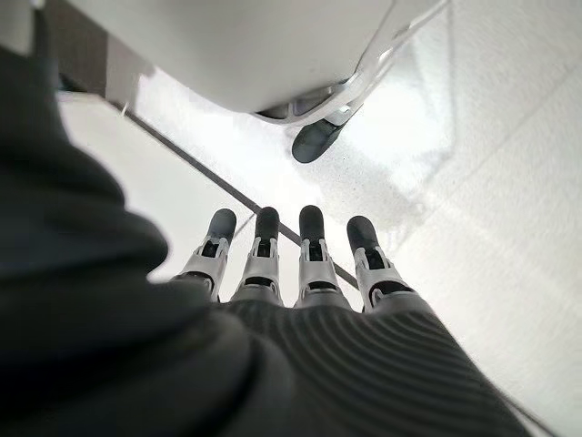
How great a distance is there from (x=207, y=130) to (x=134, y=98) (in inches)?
7.73

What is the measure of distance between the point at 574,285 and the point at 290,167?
0.661 meters

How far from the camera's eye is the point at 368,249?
11.3 centimetres

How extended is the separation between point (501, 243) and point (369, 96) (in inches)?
16.42

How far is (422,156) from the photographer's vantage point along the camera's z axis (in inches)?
22.00

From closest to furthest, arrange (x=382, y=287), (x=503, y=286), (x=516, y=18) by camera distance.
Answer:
1. (x=382, y=287)
2. (x=516, y=18)
3. (x=503, y=286)

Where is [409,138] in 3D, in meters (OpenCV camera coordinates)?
(0.289, -0.165, 0.554)

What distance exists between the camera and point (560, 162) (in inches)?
19.98

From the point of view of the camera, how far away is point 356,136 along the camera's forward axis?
0.573 metres

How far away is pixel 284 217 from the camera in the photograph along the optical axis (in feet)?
2.159

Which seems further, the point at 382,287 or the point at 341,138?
the point at 341,138

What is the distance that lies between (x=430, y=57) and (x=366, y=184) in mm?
256

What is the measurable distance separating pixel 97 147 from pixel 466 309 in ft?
2.706

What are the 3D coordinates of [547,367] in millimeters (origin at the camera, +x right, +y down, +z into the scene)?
(662, 349, 620)

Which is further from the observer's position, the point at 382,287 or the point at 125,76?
the point at 125,76

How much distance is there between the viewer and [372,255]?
4.31 inches

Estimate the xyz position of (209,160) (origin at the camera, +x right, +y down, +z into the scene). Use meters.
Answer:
(-0.140, -0.143, 0.657)

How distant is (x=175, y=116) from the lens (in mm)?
643

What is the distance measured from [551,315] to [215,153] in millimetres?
846

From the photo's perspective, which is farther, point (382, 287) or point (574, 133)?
point (574, 133)

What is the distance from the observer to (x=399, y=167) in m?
0.574

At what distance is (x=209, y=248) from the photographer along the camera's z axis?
119 mm

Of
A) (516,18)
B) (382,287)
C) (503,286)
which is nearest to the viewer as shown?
(382,287)
